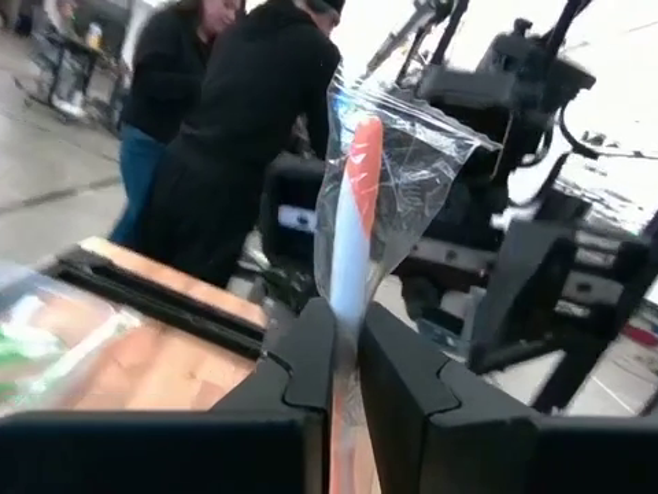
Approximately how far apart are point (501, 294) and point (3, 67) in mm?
6974

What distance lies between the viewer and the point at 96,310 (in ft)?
1.535

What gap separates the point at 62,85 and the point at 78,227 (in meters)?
3.268

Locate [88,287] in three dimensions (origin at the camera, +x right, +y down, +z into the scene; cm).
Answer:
(-33.7, 5.7, 59.9)

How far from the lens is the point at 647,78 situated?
12.449 feet

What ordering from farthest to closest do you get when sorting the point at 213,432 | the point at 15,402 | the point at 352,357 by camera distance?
the point at 15,402 → the point at 352,357 → the point at 213,432

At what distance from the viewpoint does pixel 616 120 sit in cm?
419.0

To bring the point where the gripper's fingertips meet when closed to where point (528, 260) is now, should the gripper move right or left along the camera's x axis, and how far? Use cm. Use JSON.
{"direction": "right", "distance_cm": 8.5}

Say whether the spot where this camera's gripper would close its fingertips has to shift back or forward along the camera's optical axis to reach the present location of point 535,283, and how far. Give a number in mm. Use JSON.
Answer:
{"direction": "forward", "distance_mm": 93}

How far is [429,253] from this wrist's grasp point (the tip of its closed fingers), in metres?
0.137

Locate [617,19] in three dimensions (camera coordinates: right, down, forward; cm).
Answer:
(226.9, -178.9, 362.1)

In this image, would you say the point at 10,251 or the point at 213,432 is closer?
the point at 213,432

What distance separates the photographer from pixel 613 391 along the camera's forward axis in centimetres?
419.8

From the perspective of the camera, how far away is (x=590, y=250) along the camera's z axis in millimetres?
214

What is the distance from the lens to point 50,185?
3.276 m

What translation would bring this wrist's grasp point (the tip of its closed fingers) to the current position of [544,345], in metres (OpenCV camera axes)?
(0.101, 0.028, 0.112)

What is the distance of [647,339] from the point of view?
16.509 ft

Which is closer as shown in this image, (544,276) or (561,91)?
(544,276)

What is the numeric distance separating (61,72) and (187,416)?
6.292m

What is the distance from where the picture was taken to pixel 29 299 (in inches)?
17.58

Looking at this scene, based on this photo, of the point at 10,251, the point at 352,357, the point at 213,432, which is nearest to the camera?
the point at 213,432

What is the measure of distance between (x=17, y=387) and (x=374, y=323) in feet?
1.265

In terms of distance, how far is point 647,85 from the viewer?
3.832 meters

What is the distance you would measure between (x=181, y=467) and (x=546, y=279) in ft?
0.672

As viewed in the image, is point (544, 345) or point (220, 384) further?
point (220, 384)

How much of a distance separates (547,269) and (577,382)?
539mm

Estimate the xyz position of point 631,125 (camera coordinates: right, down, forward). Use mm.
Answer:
(2699, -1086, 4113)
